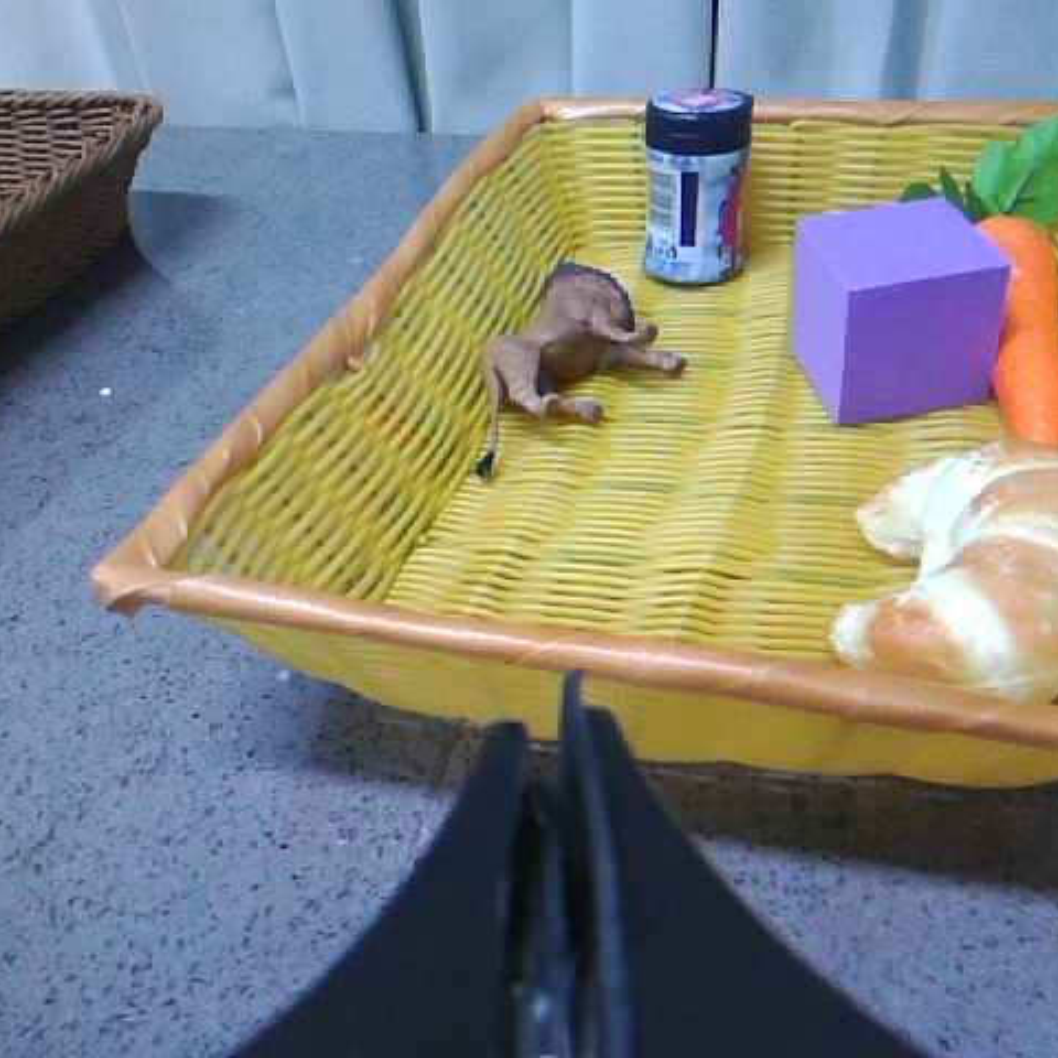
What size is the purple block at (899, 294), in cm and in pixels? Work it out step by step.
True span ≈ 8.0 cm
Edge pixels: (888, 206), (916, 414)
Span in the image = sqrt((916 - 888)^2 + (414 - 206)^2) = 210 px
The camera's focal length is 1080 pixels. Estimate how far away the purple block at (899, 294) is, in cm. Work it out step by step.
Distance from the camera = focal length * true span / span in the image = 1080 * 8.0 / 210 = 41.1 cm
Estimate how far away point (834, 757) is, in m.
0.266
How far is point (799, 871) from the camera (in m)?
0.277
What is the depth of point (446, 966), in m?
0.071
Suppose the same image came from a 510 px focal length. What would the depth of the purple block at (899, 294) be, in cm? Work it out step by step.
Distance from the camera = focal length * true span / span in the image = 510 * 8.0 / 210 = 19.4 cm
